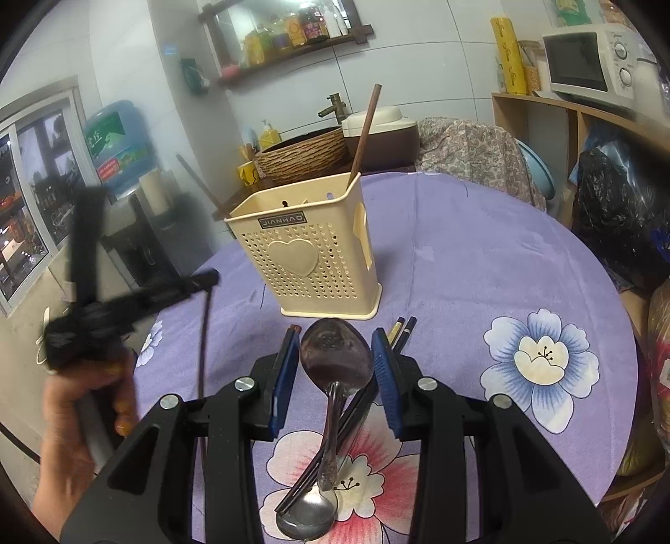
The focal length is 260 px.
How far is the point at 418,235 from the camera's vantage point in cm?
39.7

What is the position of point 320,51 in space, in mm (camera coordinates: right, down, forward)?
(-69, -1006, 860)

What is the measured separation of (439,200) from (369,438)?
432mm

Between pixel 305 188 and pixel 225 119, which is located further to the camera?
pixel 225 119

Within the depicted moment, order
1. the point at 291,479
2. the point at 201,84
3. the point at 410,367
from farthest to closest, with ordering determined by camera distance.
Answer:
the point at 201,84 > the point at 291,479 > the point at 410,367

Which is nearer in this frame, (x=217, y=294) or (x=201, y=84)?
(x=217, y=294)

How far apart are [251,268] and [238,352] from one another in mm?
191

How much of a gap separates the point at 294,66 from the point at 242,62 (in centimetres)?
25.1

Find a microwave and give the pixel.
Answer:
(595,63)

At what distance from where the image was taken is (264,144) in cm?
112.0

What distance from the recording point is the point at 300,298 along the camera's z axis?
31.4cm

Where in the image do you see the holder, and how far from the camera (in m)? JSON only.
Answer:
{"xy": [310, 255], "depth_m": 0.256}

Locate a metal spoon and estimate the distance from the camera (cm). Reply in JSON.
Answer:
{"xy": [337, 356], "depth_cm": 11.3}

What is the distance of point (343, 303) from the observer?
0.972ft

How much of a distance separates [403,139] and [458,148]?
0.174m

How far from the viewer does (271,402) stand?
71mm

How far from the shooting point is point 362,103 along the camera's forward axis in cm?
100.8

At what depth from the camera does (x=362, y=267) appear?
0.262 metres

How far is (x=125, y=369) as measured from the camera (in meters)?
0.126

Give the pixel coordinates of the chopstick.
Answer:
[204,335]

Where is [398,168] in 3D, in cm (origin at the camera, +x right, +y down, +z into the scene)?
(19.7, -31.8, 74.1)
